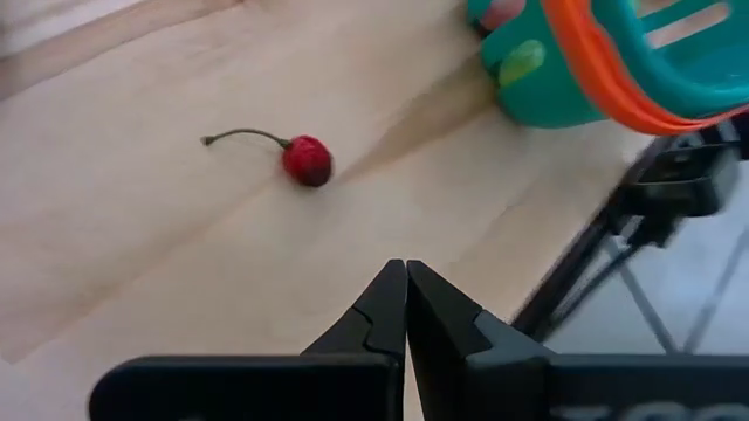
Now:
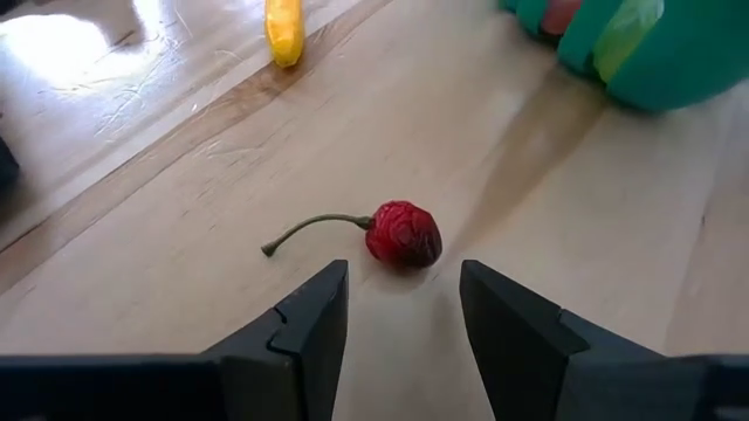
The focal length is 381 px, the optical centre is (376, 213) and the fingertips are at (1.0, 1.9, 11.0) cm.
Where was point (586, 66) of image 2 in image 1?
[494, 67]
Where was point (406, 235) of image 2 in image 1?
[309, 164]
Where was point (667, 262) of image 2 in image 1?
[474, 226]
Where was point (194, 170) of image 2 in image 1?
[154, 51]
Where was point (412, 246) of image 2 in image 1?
[310, 172]
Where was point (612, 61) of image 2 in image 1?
[508, 76]
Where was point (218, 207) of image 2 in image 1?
[171, 92]
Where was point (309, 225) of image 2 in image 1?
[243, 133]
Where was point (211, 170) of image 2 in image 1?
[169, 56]
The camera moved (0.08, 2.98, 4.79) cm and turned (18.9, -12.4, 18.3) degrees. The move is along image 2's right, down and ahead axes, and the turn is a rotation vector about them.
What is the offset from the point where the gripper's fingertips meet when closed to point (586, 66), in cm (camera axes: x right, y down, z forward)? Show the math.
In image 1: (494, 67)
Lens distortion: small
Without the rotation = (494, 67) rotated by (-18.9, 12.4, -18.3) degrees = (543, 150)
Parallax in y = 150 − 66 = 84 px
Pixels from centre = 150 − 213 = -63 px
Depth = (focal length × move down − pixels from centre × move ahead) / parallax = (381 × 2.98 − (-63) × 4.79) / 84 = (1135.38 − (-301.77)) / 84 = 1437.15 / 84 = 17.1 cm
Right of the camera ≈ 9.6 cm
Down from the camera ≈ -6.7 cm
From the fingertips = (right, down, depth) − fingertips = (9.6, -6.7, 17.1) − (1.0, 1.9, 11.0) = (8.6, -8.6, 6.1) cm
Would closing now pinch that exact spot? no
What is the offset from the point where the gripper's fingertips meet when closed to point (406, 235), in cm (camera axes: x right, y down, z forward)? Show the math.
In image 1: (309, 164)
Lens distortion: small
Without the rotation = (309, 164) rotated by (-18.9, 12.4, -18.3) degrees = (399, 300)
Parallax in y = 300 − 235 = 65 px
Pixels from centre = 300 − 213 = 87 px
Depth = (focal length × move down − pixels from centre × move ahead) / parallax = (381 × 2.98 − 87 × 4.79) / 65 = (1135.38 − 416.73) / 65 = 718.65 / 65 = 11.1 cm
Right of the camera = (x − centre x) × depth / focal length = (406 − 376) × 11.1 / 381 = 0.9 cm
Down from the camera = (y − centre y) × depth / focal length = (235 − 213) × 11.1 / 381 = 0.6 cm
From the fingertips = (right, down, depth) − fingertips = (0.9, 0.6, 11.1) − (1.0, 1.9, 11.0) = (-0.1, -1.3, 0.1) cm
Would closing now pinch that exact spot? maybe
